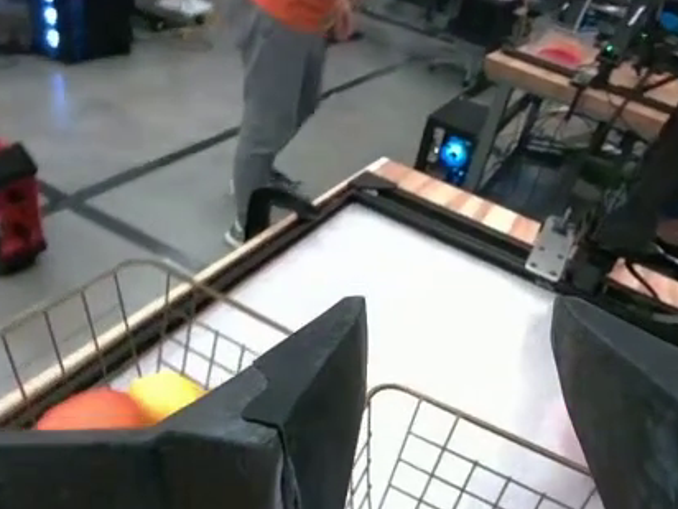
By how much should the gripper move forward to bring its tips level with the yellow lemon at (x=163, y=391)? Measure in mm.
About 255 mm.
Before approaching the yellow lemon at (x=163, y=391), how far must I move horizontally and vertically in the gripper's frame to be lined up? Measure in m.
0.208 m left, 0.208 m down.
